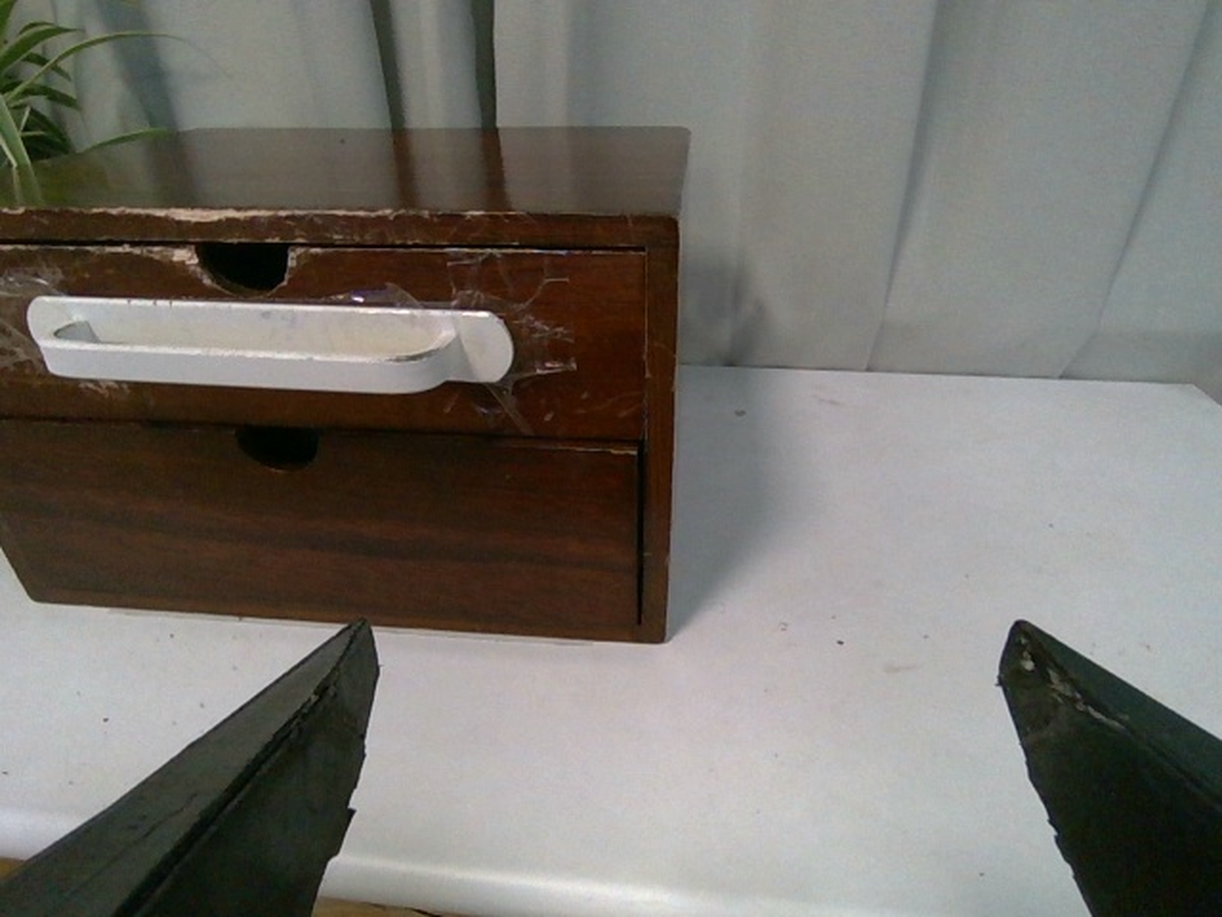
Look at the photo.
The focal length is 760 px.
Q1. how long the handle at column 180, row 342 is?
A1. Around 7.8 in, longest side.

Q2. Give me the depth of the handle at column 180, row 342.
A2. Roughly 12.0 in.

